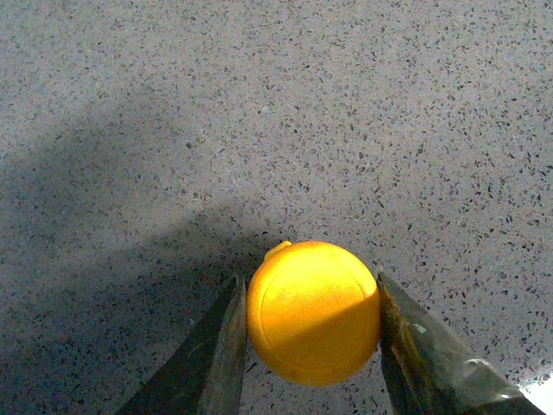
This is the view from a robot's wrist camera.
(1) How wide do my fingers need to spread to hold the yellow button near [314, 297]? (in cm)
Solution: Looks like 3.5 centimetres.
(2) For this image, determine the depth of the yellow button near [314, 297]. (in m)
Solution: Its depth is about 0.091 metres.
